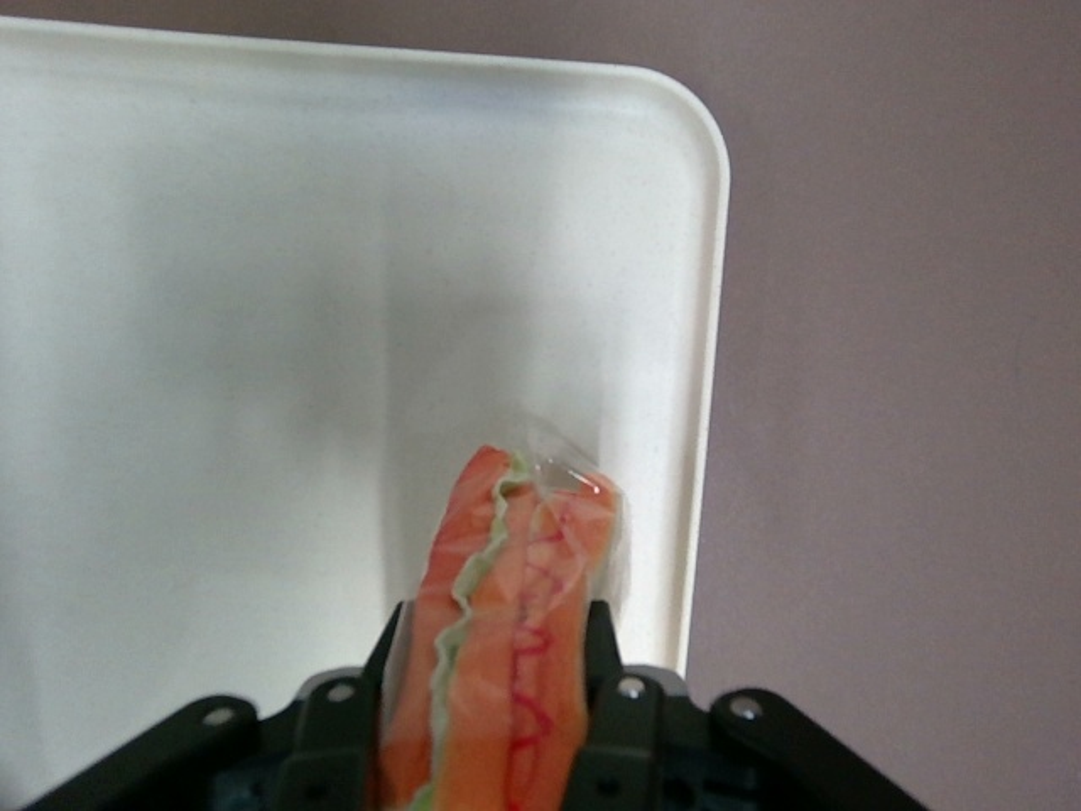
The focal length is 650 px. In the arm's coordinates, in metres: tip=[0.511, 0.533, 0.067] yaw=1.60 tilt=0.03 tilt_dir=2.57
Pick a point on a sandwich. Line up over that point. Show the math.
Sandwich: at (509, 625)
Spot straight below the gripper: (507, 629)
Error right in the picture: about 0.002 m
Error up in the picture: about 0.008 m
Picture right, in the arm's axes = (cos(yaw), sin(yaw)) = (cos(1.60), sin(1.60)) = (-0.029, 1.000)
Picture up, in the arm's axes = (-sin(yaw), cos(yaw)) = (-1.000, -0.029)
Move = error right * picture right + error up * picture up = 0.002 * (-0.029, 1.000) + 0.008 * (-1.000, -0.029) = (-0.008, 0.002) m
Goal = tip + move = (0.511, 0.533) + (-0.008, 0.002) = (0.503, 0.535) m
Distance to move = sqrt((-0.008)^2 + 0.002^2) = 0.008 m
Lined up before the move (within 0.02 m)? 0.008 < 0.02, so yes
